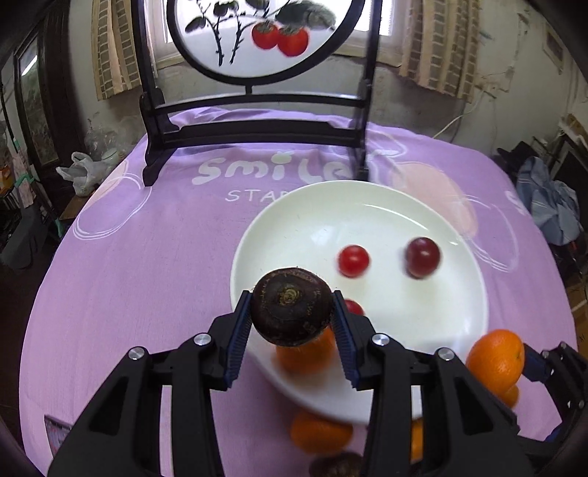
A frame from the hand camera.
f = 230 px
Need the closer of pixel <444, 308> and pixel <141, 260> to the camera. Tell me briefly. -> It's pixel <444, 308>.
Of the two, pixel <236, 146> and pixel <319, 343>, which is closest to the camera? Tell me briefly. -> Pixel <319, 343> is the nearer one.
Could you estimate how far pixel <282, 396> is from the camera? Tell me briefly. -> Roughly 14.9 centimeters.
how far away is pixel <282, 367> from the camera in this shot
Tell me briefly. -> About 14.3 centimeters from the camera.
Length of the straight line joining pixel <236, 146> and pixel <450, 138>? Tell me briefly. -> Best guess: 101.3 centimeters.
